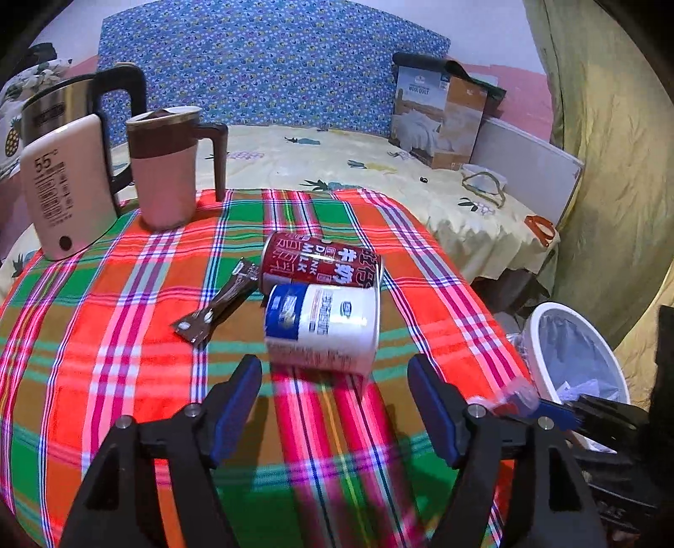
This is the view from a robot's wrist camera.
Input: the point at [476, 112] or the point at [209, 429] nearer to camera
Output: the point at [209, 429]
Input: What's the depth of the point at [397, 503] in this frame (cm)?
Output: 10.5cm or so.
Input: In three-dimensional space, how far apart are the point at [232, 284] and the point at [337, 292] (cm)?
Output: My estimate is 9.7cm.
